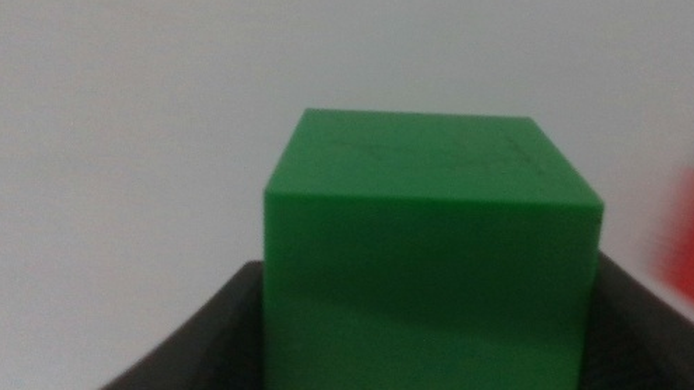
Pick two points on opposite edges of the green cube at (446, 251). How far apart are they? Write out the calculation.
Real span ≈ 5.1 cm
Opposite edges: (266, 249), (597, 254)
Apparent span = √((597 - 266)² + (254 - 249)²) = 331 px
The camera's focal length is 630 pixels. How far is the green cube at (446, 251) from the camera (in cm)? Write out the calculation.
Depth = focal length · real span / apparent span = 630 · 5.1 / 331 = 9.7 cm
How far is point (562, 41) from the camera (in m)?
0.26
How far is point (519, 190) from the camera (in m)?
0.10
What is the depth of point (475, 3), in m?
0.25
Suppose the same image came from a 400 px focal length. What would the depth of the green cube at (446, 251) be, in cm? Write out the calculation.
Depth = focal length · real span / apparent span = 400 · 5.1 / 331 = 6.2 cm
